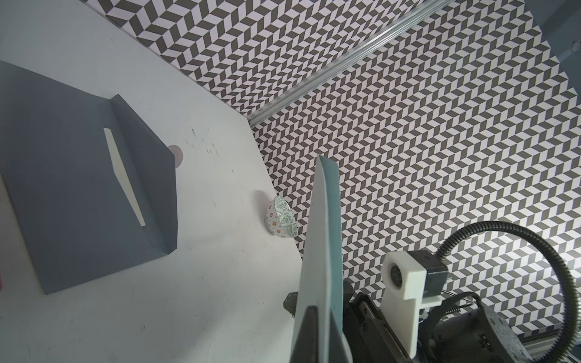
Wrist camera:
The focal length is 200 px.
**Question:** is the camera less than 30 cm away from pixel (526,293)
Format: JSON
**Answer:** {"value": false}

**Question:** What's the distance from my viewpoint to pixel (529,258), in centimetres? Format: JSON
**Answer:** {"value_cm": 60}

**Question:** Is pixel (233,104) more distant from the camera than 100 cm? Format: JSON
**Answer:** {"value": false}

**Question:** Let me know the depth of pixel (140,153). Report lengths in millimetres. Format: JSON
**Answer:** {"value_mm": 284}

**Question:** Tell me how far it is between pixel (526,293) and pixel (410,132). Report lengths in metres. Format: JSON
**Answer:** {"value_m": 0.57}

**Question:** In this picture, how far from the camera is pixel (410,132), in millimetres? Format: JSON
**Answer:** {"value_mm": 680}

